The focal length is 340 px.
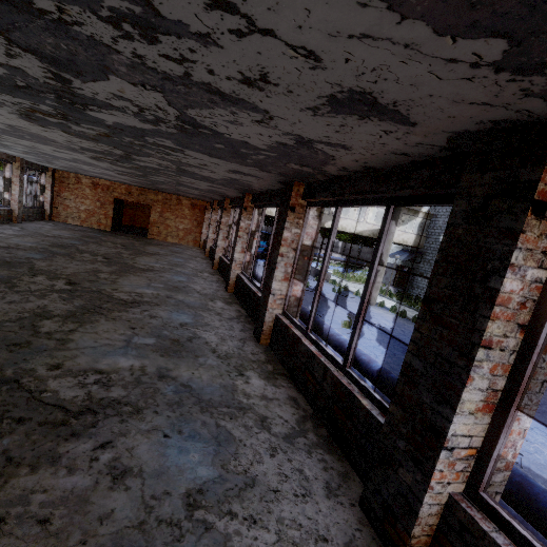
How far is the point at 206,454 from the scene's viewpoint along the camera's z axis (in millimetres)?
3191

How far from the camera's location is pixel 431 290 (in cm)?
271

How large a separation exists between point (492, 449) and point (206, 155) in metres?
5.13

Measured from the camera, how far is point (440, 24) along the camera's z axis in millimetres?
1484

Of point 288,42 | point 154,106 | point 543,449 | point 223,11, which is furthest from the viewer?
point 543,449

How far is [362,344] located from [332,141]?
10546 millimetres

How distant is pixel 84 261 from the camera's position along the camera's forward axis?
35.8 ft

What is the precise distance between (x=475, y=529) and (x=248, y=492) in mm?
1707

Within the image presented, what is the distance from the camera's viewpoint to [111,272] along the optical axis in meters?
10.2

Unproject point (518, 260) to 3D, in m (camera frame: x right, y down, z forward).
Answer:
(1.49, -0.07, 2.18)

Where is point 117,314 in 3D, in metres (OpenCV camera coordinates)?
(-3.18, 0.85, 6.61)

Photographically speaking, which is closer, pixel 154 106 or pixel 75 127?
pixel 154 106

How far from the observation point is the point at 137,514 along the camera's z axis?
93.1 inches

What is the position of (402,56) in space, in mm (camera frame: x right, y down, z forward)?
(609, -1034, 1754)

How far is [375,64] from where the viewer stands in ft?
6.14

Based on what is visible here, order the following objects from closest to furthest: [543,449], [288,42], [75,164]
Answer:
1. [288,42]
2. [543,449]
3. [75,164]

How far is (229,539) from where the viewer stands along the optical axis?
7.74 ft

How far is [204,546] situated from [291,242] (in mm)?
5014

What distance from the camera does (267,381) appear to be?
5147mm

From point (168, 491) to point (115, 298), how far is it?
231 inches

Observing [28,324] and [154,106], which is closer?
[154,106]

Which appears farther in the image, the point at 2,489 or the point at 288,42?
the point at 2,489

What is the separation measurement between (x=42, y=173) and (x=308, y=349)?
73.5ft
